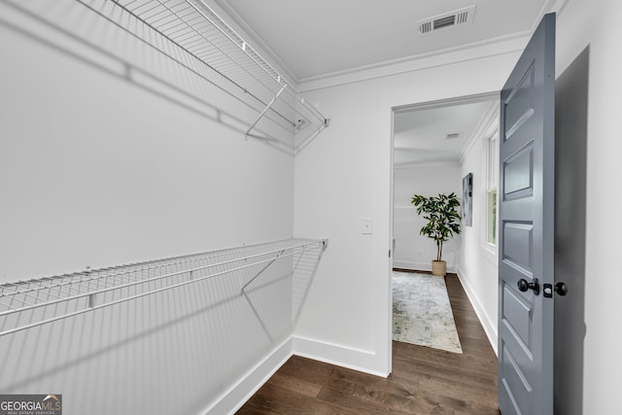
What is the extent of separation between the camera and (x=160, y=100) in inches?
47.6

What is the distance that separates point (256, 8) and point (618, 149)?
5.65 ft

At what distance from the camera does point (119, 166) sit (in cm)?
104

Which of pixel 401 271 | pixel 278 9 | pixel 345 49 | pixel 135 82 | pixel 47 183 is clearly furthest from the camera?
pixel 401 271

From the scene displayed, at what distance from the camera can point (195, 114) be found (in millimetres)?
1385

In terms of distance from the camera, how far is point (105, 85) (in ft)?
3.29

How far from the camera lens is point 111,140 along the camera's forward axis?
3.35ft

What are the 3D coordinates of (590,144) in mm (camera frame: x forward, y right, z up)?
(1112, 1110, 251)

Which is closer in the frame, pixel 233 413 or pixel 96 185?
pixel 96 185

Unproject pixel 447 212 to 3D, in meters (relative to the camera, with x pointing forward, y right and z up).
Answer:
(5.55, 2.71, -0.10)

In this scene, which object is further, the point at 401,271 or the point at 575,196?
the point at 401,271

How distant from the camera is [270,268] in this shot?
2.03 meters

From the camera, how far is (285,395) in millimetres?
1804

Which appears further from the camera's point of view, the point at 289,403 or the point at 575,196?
the point at 289,403

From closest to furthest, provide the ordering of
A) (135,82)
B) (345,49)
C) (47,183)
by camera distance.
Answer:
(47,183) → (135,82) → (345,49)

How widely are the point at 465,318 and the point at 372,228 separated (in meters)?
2.03

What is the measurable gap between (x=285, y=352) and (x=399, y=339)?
114cm

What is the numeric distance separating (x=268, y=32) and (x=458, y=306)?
12.1 feet

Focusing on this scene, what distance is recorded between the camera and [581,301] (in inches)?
45.7

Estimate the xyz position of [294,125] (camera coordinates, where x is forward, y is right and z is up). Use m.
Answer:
(2.35, -0.13, 0.68)

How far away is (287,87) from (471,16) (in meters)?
1.11

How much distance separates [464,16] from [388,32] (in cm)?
41

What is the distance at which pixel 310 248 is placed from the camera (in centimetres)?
227
